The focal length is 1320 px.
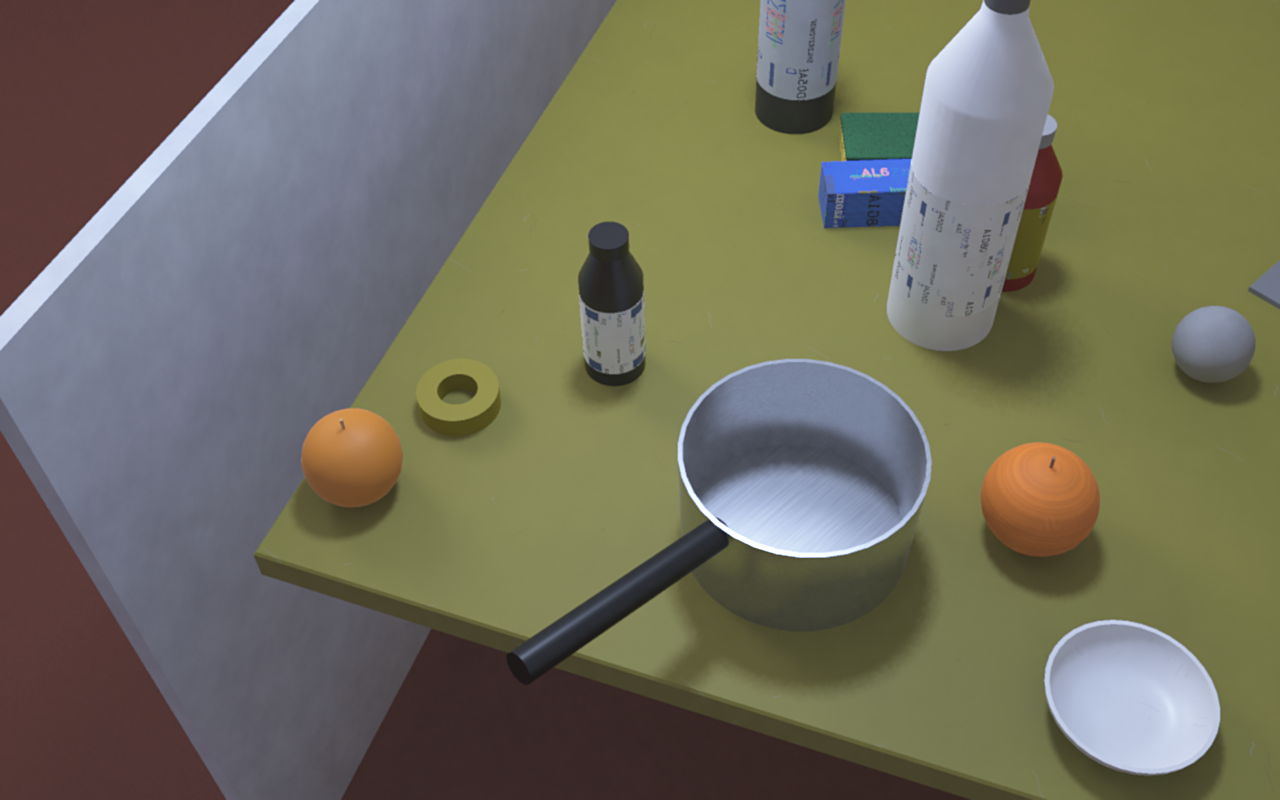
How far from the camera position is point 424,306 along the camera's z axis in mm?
1123

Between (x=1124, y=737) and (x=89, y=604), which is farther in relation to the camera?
(x=89, y=604)

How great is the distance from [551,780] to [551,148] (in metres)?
0.826

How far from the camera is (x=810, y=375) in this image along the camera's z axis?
0.954 metres

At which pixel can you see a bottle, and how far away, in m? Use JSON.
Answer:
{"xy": [612, 307], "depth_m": 0.992}

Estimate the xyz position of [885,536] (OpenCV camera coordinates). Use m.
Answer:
(0.157, 0.087, 0.846)

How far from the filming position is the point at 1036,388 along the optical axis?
41.30 inches

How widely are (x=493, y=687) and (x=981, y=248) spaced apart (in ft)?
3.319

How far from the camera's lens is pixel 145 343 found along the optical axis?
1036mm

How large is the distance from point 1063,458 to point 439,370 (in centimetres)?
47.6

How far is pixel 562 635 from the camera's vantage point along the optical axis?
0.775m

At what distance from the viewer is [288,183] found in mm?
1178

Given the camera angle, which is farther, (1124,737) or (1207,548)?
(1207,548)

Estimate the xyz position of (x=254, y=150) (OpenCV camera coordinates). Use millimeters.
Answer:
(-325, -210, 1114)

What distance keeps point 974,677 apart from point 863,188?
45.4 centimetres

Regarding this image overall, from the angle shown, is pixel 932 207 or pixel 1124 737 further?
pixel 932 207

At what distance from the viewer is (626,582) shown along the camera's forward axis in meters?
0.810

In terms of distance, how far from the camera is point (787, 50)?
1.195 meters

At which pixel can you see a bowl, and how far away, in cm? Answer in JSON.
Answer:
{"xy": [1131, 697], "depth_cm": 86.8}
